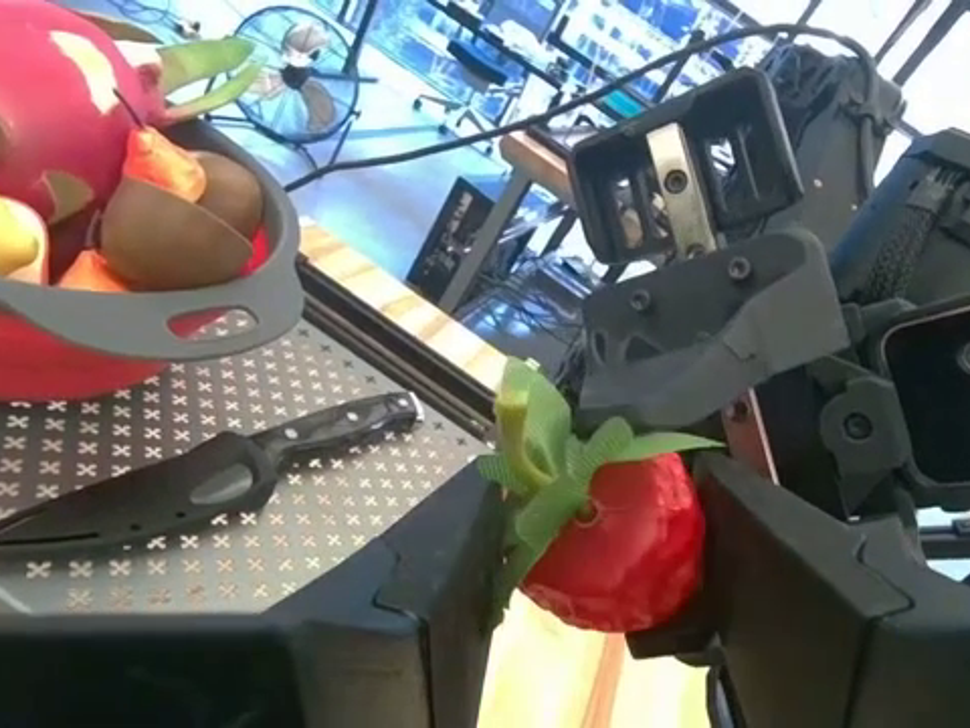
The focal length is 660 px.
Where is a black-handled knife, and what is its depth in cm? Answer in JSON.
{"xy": [201, 476], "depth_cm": 25.3}
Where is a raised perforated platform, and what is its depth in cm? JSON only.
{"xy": [120, 437], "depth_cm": 26.4}
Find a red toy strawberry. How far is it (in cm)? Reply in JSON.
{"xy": [617, 544], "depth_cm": 9.1}
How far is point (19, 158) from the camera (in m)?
0.23
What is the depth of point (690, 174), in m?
0.17
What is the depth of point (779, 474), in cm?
16.8
